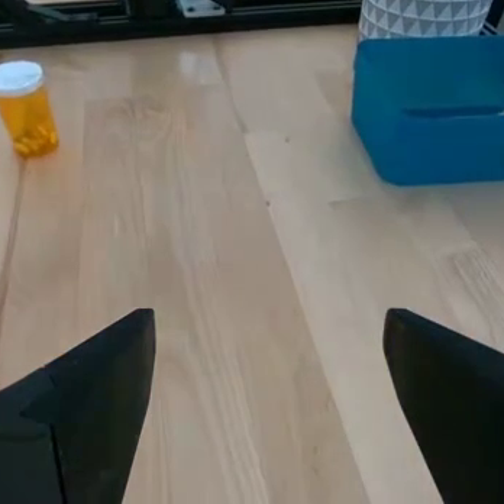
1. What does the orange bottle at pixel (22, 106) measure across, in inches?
1.5 inches
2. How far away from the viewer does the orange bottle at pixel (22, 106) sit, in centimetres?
It's about 36.5 centimetres away.
